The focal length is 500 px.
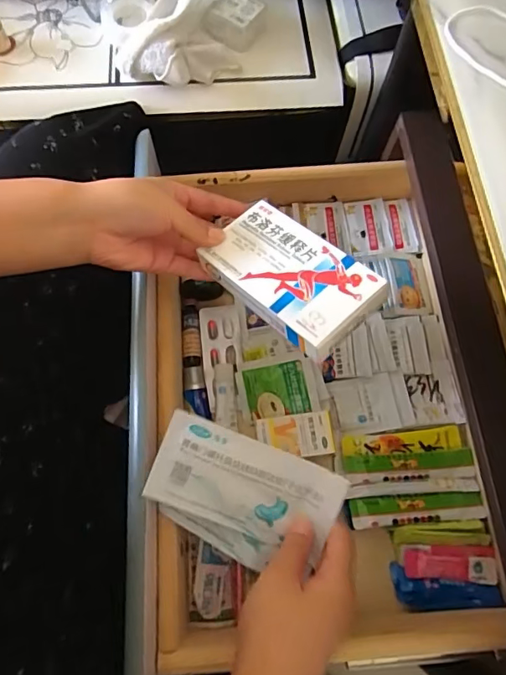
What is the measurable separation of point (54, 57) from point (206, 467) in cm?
42.9

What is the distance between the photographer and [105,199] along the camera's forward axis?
1.080 feet

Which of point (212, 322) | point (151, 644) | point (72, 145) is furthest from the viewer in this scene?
point (212, 322)

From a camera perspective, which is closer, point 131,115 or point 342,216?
point 131,115

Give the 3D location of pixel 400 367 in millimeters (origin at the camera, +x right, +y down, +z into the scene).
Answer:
(140, 26, 482)

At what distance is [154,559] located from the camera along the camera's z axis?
0.386 metres

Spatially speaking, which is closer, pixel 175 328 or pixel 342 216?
pixel 175 328

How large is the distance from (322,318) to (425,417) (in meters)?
0.200

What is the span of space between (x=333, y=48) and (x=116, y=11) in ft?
0.765

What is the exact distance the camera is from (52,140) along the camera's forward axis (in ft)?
1.382

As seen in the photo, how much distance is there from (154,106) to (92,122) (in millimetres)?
66

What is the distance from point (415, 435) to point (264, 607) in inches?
8.46

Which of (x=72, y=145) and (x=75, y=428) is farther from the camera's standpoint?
(x=75, y=428)

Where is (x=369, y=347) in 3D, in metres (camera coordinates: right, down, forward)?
(0.112, 0.008, 0.483)

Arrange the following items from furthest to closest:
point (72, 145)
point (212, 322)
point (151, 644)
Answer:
point (212, 322) → point (72, 145) → point (151, 644)

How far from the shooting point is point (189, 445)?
35.8 centimetres

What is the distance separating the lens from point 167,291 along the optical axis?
1.413ft

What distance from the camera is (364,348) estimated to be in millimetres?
481

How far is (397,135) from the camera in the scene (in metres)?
0.475

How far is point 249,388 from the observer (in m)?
0.484

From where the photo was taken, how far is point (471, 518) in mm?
445

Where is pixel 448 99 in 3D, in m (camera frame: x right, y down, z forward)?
(0.134, -0.163, 0.326)

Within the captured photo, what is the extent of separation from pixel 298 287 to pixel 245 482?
143mm
